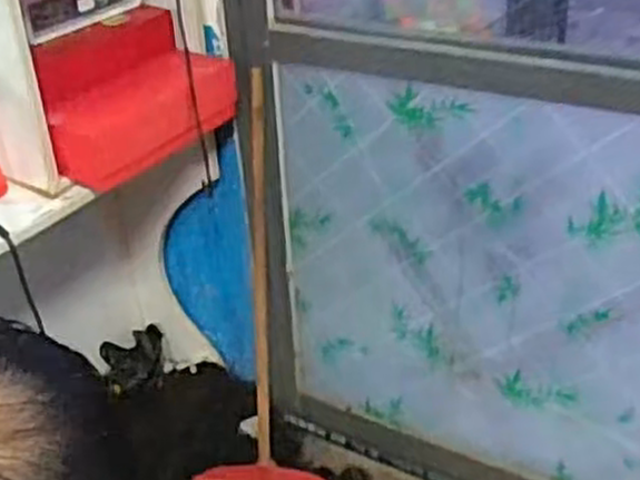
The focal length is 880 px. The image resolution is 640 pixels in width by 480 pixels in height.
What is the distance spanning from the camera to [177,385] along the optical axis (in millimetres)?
1954

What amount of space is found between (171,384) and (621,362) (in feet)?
3.11

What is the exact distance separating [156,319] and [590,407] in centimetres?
93.3

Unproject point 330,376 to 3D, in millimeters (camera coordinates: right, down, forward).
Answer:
(19, 281, 1819)

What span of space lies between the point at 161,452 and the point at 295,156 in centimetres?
76.4

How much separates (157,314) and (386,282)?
60.0 cm

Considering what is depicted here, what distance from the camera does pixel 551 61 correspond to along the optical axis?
4.207 feet

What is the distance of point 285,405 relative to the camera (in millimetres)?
1879

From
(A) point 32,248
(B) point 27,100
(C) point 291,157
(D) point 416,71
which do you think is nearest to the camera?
(B) point 27,100

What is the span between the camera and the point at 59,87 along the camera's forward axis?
1450mm

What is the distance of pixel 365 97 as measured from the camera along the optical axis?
4.829ft

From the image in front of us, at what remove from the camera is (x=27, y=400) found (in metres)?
0.34

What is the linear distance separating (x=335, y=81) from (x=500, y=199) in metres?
0.33

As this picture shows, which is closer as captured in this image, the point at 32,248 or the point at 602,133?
the point at 602,133

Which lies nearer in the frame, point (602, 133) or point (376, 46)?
point (602, 133)

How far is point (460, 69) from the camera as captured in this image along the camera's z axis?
1.36 meters

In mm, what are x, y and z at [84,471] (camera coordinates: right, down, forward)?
(-499, 490, 1826)

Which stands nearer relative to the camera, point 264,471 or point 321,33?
point 321,33

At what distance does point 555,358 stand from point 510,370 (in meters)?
0.09

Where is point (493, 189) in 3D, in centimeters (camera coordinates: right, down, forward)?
(27.1, -7.9, 142.6)

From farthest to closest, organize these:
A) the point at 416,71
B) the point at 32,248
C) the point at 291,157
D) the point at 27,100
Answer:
the point at 32,248 → the point at 291,157 → the point at 416,71 → the point at 27,100

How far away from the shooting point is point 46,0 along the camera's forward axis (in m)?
1.38

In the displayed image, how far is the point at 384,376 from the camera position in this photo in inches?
69.03
